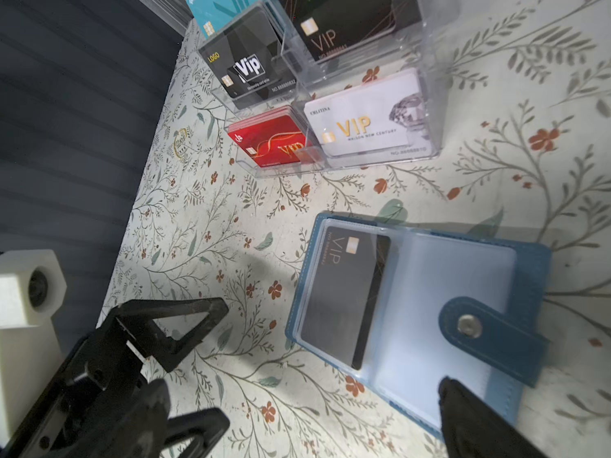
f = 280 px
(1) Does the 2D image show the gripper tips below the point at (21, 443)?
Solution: No.
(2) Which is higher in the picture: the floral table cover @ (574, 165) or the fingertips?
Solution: In the picture, the floral table cover @ (574, 165) appears higher than the fingertips.
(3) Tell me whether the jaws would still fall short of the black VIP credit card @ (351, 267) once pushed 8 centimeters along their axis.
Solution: yes
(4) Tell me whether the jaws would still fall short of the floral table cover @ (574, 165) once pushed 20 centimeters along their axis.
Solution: no
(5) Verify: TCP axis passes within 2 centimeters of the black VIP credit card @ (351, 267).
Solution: no
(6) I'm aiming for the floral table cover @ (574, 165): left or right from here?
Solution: The floral table cover @ (574, 165)? right.
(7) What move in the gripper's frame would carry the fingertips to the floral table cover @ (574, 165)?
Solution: The gripper should go 14.3 centimeters right, 5.5 centimeters up and 8.2 centimeters forward.
